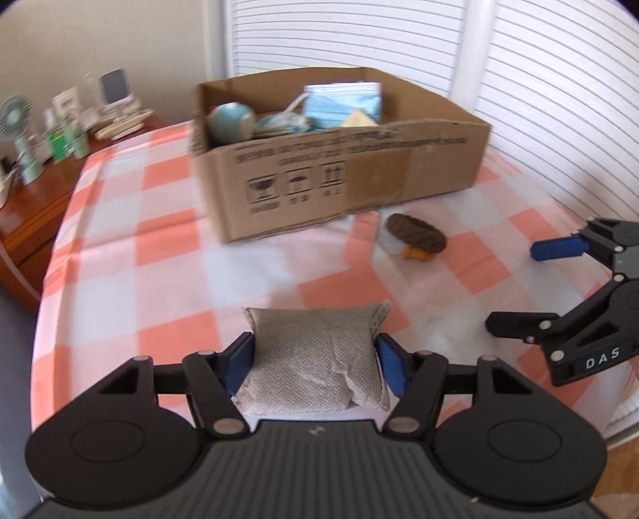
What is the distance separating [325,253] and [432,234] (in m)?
0.079

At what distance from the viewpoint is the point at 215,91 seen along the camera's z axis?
324mm

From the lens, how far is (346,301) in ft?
0.618

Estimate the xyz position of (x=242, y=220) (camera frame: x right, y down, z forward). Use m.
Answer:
(-0.051, -0.033, 0.202)

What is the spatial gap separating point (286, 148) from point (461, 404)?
7.20 inches

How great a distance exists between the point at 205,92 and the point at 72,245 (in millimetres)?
251

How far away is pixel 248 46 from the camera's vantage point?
27.43 inches

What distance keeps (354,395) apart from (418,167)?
0.598 feet

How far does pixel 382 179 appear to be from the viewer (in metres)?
0.221

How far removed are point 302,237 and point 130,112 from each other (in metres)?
0.651

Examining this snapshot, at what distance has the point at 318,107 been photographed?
0.995ft

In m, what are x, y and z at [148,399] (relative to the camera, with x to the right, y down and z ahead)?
(-0.044, 0.034, 0.063)

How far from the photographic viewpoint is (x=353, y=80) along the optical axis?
381 millimetres

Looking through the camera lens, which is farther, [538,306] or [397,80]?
[397,80]

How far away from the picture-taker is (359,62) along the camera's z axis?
1.729 feet

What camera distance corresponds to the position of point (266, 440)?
5.3 cm

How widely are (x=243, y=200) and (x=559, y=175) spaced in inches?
18.89

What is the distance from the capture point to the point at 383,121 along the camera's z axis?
1.153ft

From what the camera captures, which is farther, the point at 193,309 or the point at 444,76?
the point at 444,76

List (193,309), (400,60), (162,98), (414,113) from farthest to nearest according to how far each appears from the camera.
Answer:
(162,98)
(400,60)
(414,113)
(193,309)

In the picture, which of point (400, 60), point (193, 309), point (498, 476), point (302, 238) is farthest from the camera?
point (400, 60)

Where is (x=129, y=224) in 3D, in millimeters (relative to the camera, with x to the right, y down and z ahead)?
(-169, -39, 229)

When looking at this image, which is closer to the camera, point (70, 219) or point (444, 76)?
point (70, 219)
